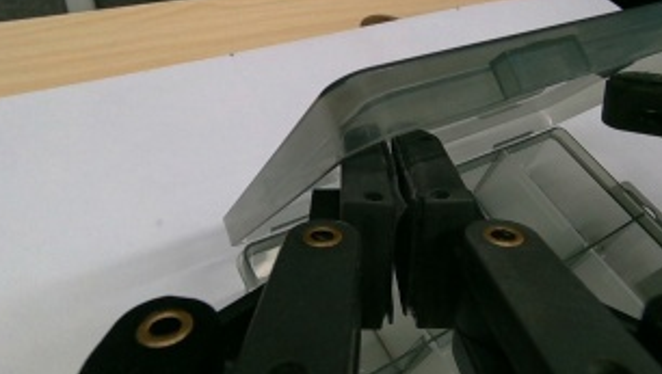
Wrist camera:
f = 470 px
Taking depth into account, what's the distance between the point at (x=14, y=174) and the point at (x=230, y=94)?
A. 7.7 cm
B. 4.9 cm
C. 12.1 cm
C. 12.1 cm
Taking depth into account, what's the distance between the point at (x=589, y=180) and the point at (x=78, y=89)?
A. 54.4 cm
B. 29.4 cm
B. 29.4 cm
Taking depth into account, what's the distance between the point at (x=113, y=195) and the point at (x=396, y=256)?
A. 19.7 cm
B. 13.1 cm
A. 19.7 cm
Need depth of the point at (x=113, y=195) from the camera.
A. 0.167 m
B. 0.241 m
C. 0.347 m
B. 0.241 m
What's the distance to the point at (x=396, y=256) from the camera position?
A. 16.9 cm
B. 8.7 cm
B. 8.7 cm
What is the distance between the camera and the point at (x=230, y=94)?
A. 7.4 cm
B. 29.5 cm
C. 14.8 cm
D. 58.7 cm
B. 29.5 cm
